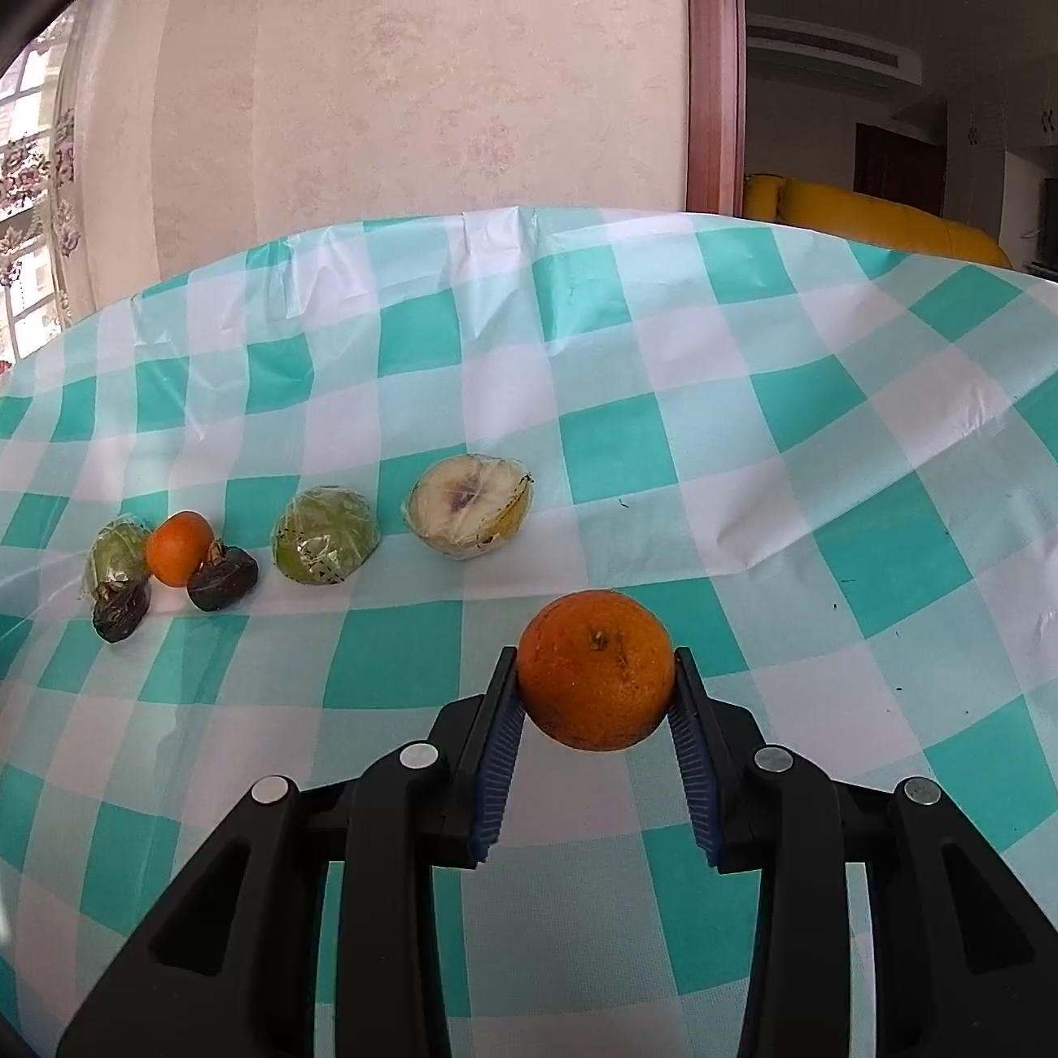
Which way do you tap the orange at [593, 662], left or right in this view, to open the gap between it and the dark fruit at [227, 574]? Right
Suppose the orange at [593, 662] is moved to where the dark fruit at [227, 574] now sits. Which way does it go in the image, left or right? Left
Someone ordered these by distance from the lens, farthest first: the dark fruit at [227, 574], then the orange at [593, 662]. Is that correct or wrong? Correct
